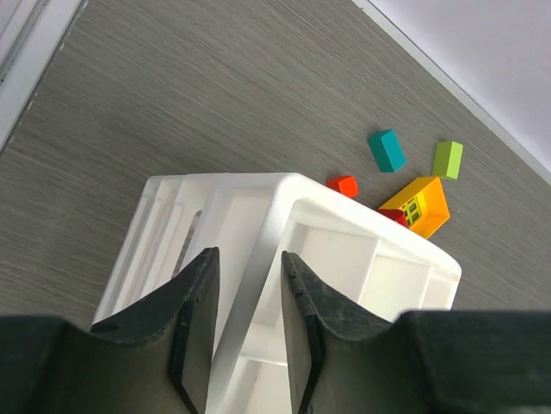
Operator: Estimate the real-world distance between pixel (x=268, y=70) and pixel (x=173, y=120).
(A) 19.5cm
(B) 12.5cm
(C) 30.2cm
Robot: B
Operator: I'd like to know which is nearer the camera: pixel (x=393, y=142) or pixel (x=2, y=243).
(A) pixel (x=2, y=243)
(B) pixel (x=393, y=142)
Robot: A
Operator: Which of pixel (x=268, y=70) and pixel (x=477, y=270) is at the front, depth-wise?
(A) pixel (x=477, y=270)
(B) pixel (x=268, y=70)
Robot: B
Operator: Compute the depth of pixel (x=173, y=120) in camera coordinates.
(A) 17.2cm
(B) 37.4cm
Robot: B
